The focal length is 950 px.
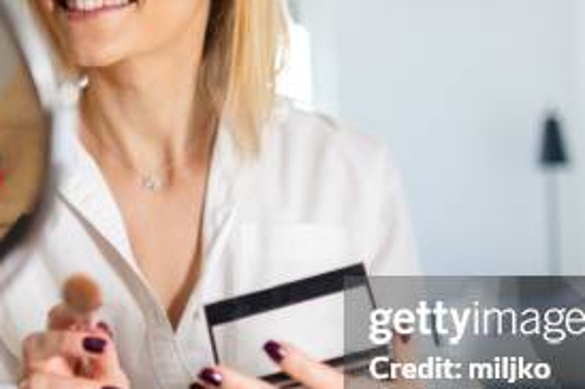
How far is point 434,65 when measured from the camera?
371 centimetres

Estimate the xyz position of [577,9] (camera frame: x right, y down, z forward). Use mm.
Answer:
(1067, -694, 3673)

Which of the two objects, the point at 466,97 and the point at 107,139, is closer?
the point at 107,139

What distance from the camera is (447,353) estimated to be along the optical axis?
2.24 feet

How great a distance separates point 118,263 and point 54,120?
502 mm

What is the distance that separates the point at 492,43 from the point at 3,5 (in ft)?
11.6

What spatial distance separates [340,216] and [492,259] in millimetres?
2882

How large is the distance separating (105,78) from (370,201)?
0.28m

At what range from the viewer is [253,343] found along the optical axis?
0.80 m

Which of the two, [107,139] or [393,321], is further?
[107,139]

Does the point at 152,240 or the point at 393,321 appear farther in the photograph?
the point at 152,240

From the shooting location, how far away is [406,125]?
12.2ft

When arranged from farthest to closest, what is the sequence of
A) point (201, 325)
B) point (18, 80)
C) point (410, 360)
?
point (201, 325) → point (410, 360) → point (18, 80)

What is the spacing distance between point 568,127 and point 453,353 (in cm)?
316

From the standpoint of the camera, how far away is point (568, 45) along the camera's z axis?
12.1 feet

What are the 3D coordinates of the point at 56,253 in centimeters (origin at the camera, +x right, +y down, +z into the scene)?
(-21, 5, 84)

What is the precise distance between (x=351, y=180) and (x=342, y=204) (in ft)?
0.09

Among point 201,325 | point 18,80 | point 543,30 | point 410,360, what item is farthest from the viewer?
point 543,30

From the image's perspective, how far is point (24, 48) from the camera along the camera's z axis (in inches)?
12.8

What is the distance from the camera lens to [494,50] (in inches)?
146

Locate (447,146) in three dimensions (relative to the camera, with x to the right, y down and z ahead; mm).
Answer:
(592, -185, 3724)

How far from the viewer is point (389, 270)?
0.90m

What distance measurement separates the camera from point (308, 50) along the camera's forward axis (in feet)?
12.7
